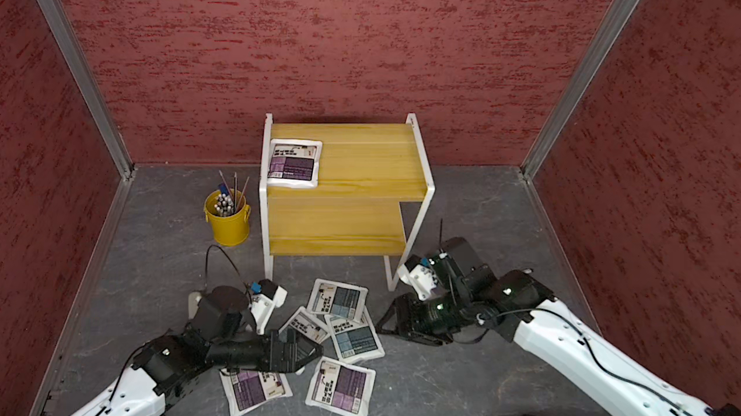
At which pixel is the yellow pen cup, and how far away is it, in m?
(232, 230), 1.027 m
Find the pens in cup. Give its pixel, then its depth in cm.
(226, 205), 92.5 cm
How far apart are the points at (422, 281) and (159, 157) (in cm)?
87.5
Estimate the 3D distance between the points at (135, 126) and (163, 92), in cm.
15.5
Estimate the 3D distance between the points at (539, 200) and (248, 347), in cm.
98.8
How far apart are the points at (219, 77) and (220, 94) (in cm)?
5.0
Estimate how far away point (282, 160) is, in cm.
76.3
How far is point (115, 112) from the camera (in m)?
1.123
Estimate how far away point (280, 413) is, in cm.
81.5
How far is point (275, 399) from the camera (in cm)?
82.7
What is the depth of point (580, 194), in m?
1.052
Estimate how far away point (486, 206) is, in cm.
115.0
